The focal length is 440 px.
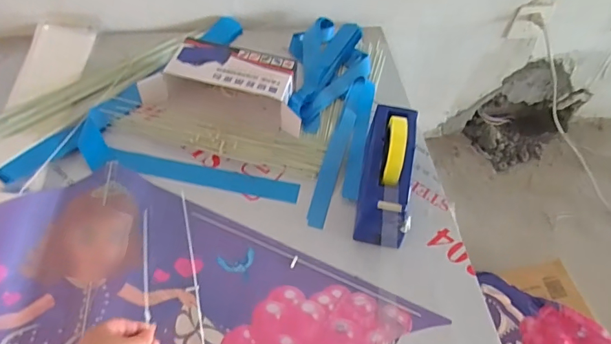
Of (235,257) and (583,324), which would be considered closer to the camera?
(235,257)

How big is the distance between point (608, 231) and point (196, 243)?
1.158 m

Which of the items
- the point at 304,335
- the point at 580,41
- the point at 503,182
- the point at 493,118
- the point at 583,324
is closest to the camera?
the point at 304,335

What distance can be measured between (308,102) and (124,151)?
1.074ft

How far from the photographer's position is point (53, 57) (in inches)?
32.41

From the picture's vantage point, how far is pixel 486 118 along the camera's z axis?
139.3cm

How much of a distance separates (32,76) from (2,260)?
374 millimetres

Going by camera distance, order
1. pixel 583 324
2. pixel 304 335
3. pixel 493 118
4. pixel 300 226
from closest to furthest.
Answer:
pixel 304 335, pixel 300 226, pixel 583 324, pixel 493 118

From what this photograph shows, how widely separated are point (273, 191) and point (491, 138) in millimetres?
875

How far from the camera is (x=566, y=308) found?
933 millimetres

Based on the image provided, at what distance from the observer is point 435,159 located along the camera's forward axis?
51.53 inches

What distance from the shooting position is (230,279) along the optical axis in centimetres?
61.4

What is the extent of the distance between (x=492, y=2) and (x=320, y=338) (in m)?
0.830

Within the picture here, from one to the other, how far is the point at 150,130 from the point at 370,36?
1.627 feet

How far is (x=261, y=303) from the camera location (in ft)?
1.957

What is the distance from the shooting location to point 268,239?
2.153 ft

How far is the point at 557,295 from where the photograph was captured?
957mm

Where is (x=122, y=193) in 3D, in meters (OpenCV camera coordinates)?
(-0.281, 0.032, 0.675)

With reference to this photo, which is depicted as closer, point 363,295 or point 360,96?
point 363,295

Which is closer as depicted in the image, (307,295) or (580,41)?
(307,295)

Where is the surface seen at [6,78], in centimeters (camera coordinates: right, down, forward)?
(-56.0, -17.5, 81.7)

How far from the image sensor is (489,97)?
1277mm

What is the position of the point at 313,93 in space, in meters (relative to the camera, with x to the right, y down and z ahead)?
(0.014, -0.144, 0.813)
